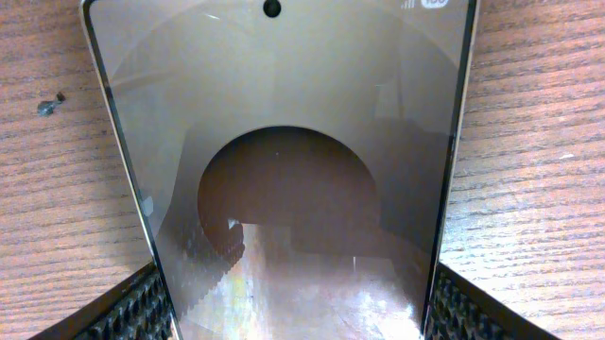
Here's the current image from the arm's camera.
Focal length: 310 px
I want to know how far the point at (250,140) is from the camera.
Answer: Roughly 7.4 cm
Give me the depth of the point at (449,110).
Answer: Roughly 7.3 cm
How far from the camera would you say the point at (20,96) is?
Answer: Roughly 7.6 cm
